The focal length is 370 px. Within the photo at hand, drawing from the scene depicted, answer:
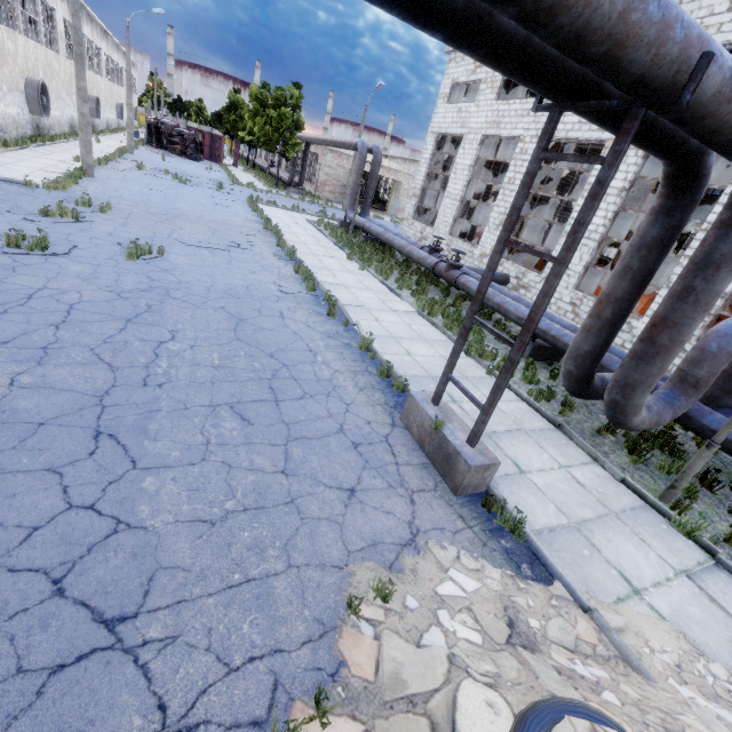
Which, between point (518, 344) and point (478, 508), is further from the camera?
point (478, 508)

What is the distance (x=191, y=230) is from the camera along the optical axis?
14.2m

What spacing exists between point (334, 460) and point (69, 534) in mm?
2921

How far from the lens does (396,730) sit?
105 inches

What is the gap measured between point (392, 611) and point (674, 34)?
5423 mm

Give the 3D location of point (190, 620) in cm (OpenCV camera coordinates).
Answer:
(-147, 213, 306)

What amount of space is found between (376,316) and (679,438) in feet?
27.3

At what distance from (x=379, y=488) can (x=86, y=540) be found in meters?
3.16

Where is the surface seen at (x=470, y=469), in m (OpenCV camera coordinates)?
(1.41, 1.39, 4.92)

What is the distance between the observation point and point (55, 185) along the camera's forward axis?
14023mm

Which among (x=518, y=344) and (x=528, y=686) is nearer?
(x=528, y=686)

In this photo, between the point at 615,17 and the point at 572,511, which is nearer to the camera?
the point at 615,17

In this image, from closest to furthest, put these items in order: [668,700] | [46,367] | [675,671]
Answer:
1. [668,700]
2. [675,671]
3. [46,367]

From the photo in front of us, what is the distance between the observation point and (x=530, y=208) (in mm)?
29141

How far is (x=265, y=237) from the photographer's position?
16516 millimetres

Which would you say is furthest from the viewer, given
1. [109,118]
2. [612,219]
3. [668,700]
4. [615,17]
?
[109,118]

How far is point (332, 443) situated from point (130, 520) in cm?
262

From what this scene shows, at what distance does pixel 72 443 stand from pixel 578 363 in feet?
25.6

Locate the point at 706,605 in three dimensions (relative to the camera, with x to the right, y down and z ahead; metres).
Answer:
(4.24, 2.99, 4.56)

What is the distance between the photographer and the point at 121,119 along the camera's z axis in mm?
50594

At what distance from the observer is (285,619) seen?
3252 millimetres

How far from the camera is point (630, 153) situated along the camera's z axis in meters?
12.7

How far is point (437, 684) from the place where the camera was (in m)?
2.86
